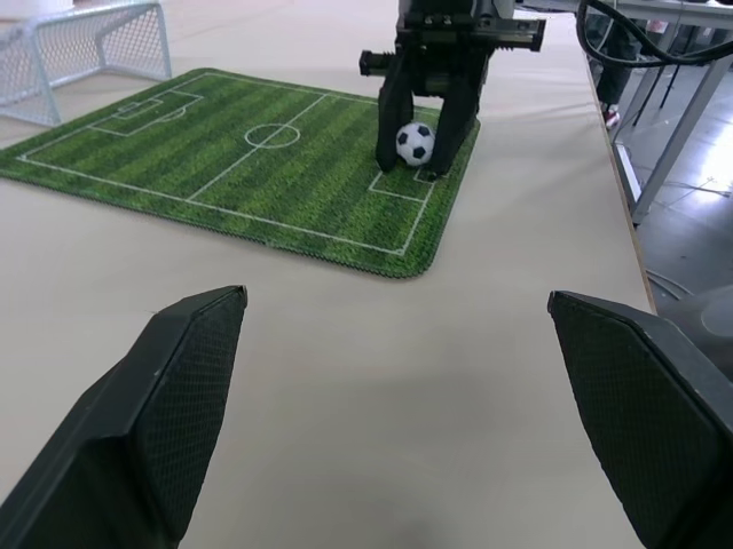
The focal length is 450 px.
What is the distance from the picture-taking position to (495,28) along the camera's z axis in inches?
8.84

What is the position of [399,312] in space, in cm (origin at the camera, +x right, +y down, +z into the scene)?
(1.2, 1.3, 16.1)

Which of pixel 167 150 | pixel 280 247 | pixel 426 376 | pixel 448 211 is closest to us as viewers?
pixel 426 376

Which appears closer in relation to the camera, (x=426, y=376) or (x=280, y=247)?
(x=426, y=376)

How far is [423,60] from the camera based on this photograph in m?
0.246

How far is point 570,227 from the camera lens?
210mm

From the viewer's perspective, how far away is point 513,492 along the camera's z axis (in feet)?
0.366

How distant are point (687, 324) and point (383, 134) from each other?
1.125 feet

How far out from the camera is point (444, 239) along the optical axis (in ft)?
0.647

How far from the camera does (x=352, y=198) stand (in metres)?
0.217

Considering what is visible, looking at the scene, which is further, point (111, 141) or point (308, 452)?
point (111, 141)

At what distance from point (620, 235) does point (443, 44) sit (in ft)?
0.431

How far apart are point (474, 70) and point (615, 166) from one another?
10.6 cm

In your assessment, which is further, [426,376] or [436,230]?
[436,230]

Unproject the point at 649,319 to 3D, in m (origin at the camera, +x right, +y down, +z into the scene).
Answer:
(0.047, 0.007, 0.073)

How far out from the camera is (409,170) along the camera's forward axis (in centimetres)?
24.3

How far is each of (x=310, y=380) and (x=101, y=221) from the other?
0.129 meters

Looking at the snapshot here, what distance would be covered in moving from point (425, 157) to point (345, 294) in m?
0.098

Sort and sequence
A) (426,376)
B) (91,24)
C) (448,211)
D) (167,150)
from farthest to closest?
(91,24) → (167,150) → (448,211) → (426,376)

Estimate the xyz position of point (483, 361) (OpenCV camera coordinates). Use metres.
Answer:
(0.038, 0.027, 0.144)

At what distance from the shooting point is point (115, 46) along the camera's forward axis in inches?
13.40

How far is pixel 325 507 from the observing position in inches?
4.21
